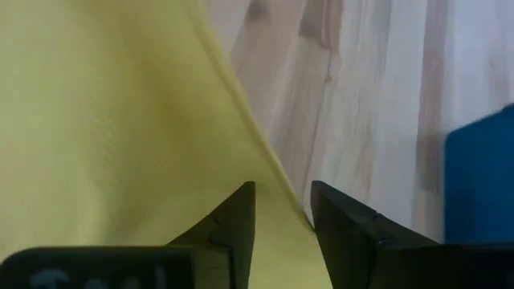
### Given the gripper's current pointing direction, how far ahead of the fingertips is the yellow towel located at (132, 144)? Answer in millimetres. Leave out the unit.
43

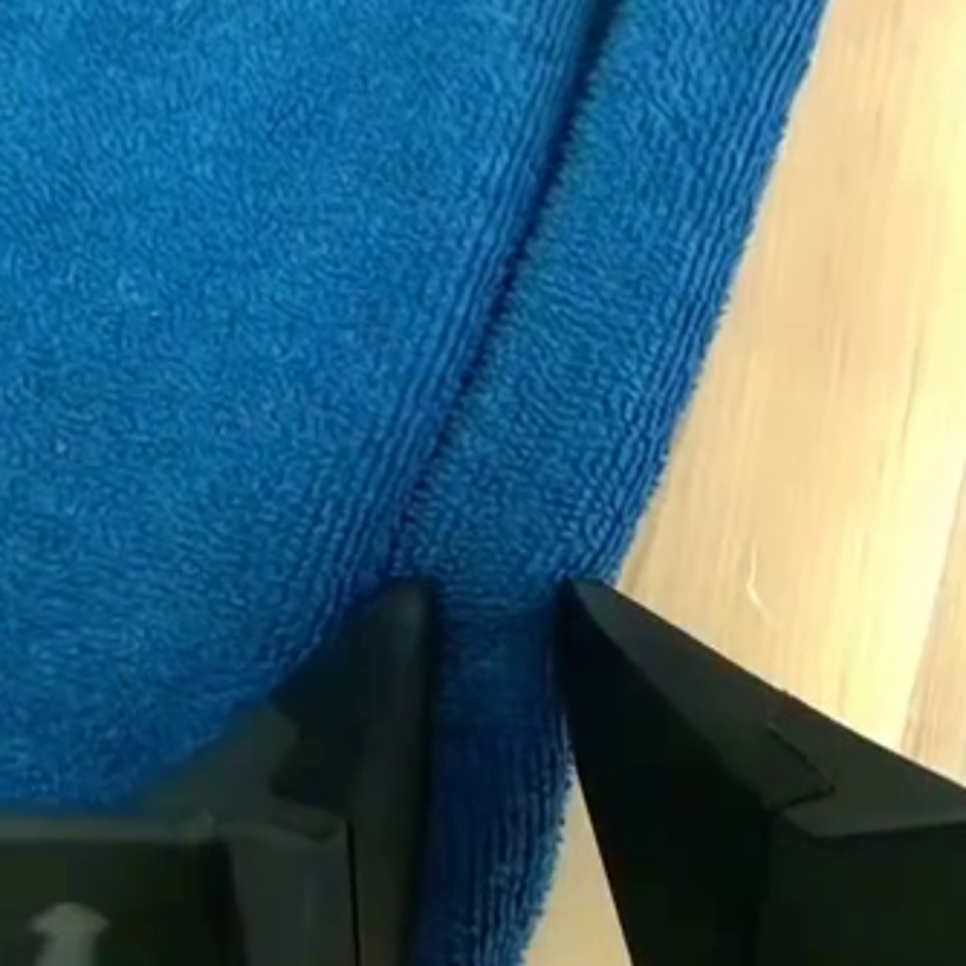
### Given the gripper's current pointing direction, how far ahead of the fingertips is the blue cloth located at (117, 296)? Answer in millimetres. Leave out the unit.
9

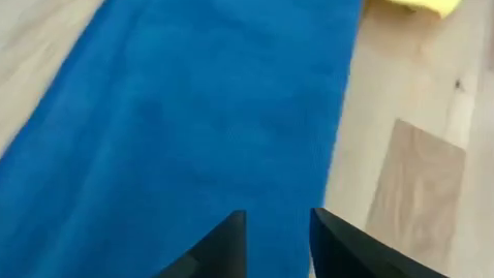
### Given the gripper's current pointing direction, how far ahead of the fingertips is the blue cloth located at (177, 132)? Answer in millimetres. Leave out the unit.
79

